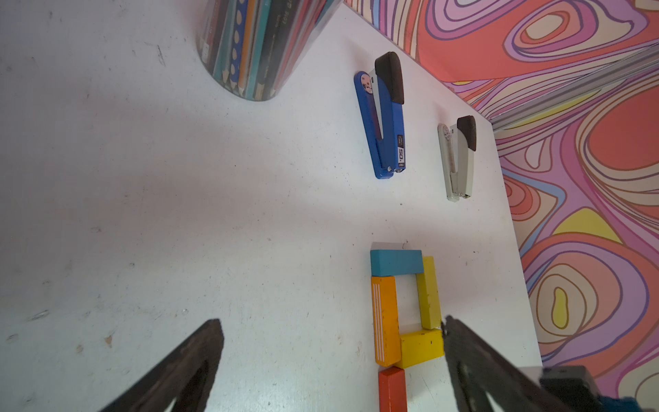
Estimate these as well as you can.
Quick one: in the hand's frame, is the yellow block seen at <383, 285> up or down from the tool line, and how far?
Down 11.1 cm

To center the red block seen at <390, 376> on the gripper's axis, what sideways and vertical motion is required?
Right 6.4 cm and down 18.1 cm

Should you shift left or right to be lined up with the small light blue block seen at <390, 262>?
Right

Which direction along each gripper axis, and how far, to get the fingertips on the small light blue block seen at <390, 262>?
Right 7.1 cm, down 9.6 cm and forward 15.4 cm

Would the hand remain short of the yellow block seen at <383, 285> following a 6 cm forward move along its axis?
Yes

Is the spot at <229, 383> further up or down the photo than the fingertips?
Down

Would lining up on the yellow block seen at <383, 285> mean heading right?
Yes

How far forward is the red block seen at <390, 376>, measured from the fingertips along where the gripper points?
8.0 cm

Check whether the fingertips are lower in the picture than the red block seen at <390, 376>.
No

